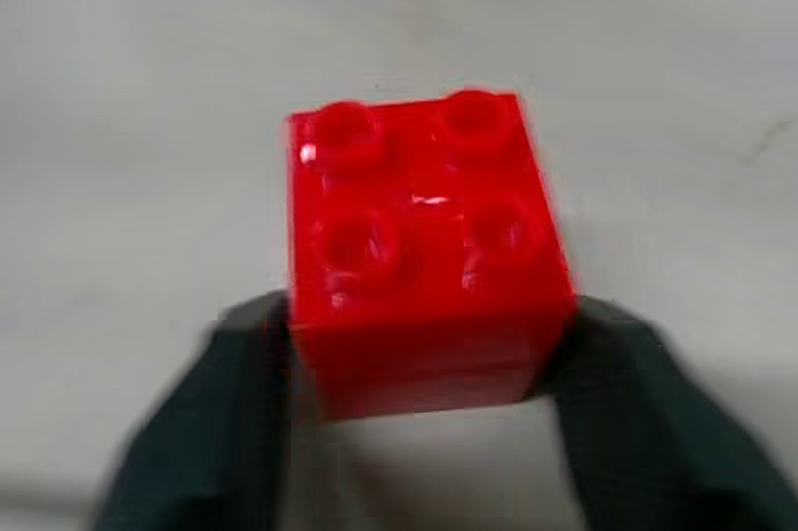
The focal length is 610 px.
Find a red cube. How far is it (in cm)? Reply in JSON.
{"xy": [432, 291], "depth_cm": 7.4}
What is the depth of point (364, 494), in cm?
9.3
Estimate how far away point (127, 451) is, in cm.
6.5
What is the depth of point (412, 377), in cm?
8.6
